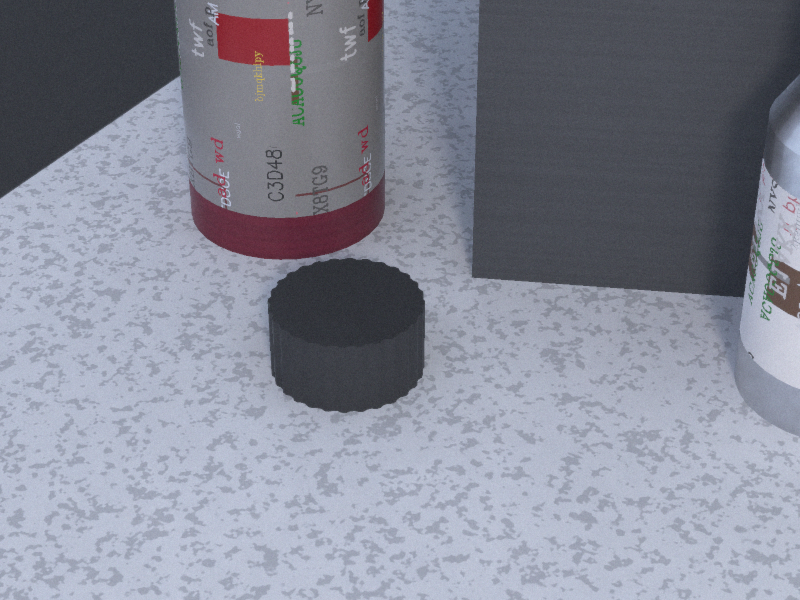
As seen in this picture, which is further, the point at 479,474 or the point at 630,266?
the point at 630,266

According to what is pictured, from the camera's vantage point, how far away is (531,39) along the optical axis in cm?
47.4

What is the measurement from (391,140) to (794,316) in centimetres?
18.8

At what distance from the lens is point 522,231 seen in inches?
20.06

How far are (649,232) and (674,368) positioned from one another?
44 mm

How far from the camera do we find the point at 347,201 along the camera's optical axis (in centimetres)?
52.5

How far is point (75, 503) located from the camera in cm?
43.8

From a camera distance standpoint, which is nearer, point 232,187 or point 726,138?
point 726,138

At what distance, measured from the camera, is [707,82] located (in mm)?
475

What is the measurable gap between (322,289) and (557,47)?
0.092m

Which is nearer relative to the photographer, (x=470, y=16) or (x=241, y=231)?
(x=241, y=231)

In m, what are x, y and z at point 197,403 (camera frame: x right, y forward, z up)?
(-0.055, 0.471, -0.028)

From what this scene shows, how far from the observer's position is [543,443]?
0.457 meters

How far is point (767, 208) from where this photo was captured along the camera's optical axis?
0.439 meters

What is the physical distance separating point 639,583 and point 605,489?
0.034 metres

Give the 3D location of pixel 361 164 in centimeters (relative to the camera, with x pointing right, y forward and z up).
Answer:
(-1.2, 52.3, 4.1)

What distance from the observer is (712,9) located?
0.462 metres

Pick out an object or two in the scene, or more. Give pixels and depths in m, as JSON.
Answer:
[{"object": "cap", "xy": [347, 334], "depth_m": 0.460}]
